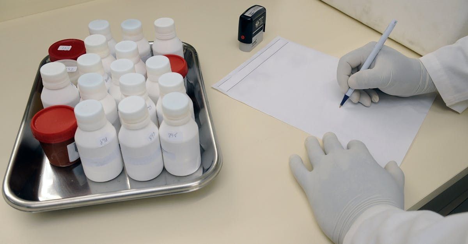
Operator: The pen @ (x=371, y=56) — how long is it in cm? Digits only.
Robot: 13.3
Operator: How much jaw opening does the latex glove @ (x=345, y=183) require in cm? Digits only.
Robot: 10.9
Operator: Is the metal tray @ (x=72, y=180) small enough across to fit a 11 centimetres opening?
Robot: No
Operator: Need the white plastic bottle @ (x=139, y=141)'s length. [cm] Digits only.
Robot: 8.8
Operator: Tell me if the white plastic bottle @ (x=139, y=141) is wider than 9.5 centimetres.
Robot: No
